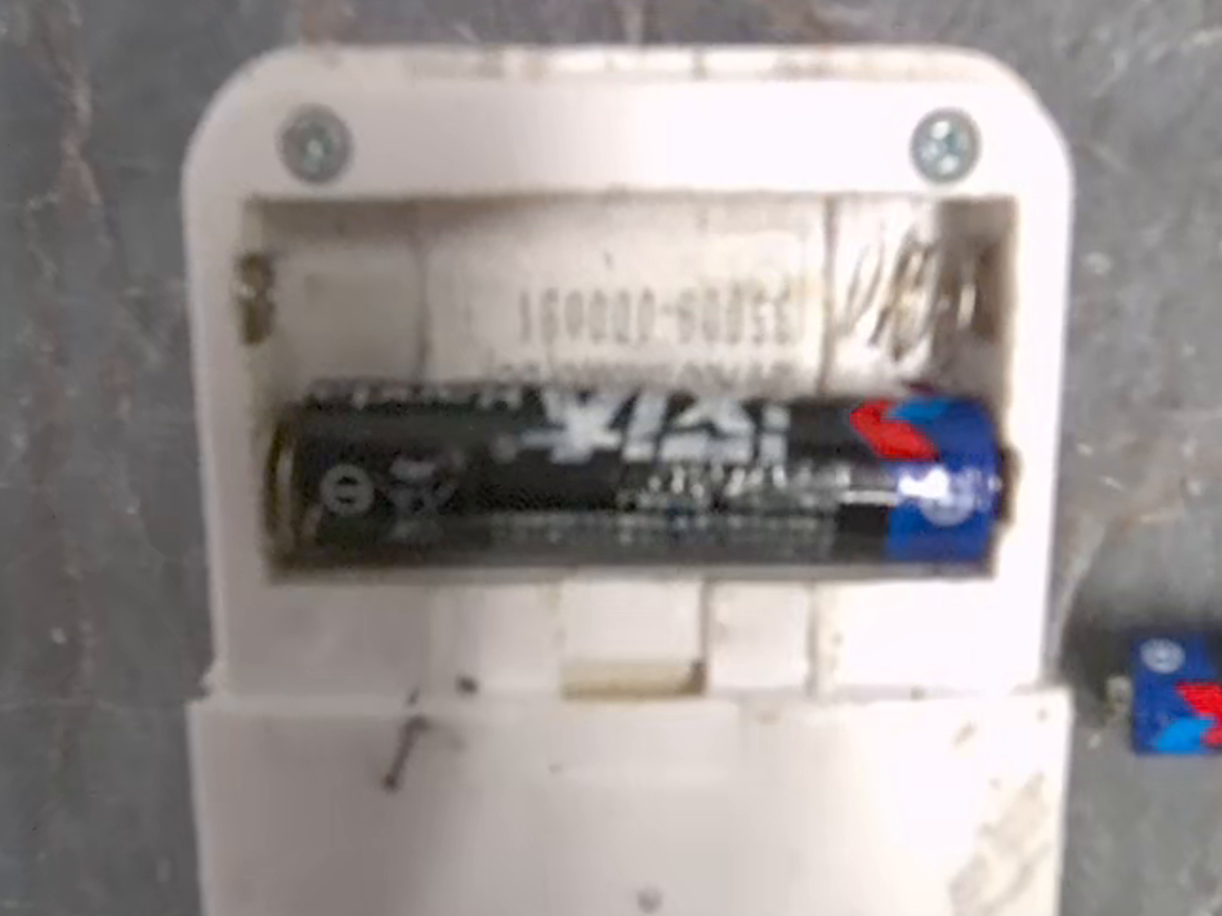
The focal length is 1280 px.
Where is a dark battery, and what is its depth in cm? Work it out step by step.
Position in the image: (409, 477)
Edges: (268, 476), (1008, 478)
Size in the image = sqrt((1008 - 268)^2 + (478 - 476)^2) = 740 px
Actual size ≈ 4.5 cm
Distance = focal length * actual size / size in the image = 1280 * 4.5 / 740 = 7.8 cm
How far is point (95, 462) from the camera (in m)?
0.149
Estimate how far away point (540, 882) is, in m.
0.080
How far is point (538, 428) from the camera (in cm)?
7.7
